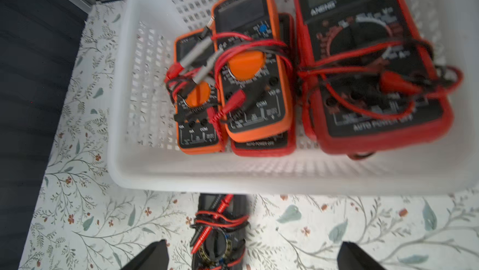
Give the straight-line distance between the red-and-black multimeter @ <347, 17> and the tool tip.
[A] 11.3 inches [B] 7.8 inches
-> [B]
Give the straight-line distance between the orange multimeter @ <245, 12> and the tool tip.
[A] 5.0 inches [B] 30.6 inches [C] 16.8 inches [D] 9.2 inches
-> [D]
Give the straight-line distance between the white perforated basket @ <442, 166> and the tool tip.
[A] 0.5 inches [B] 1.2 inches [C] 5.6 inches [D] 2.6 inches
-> [C]
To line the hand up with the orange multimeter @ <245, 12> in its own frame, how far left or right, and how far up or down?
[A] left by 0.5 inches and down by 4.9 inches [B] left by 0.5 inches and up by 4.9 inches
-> [B]
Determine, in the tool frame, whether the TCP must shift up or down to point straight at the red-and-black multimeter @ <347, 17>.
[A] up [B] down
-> [A]
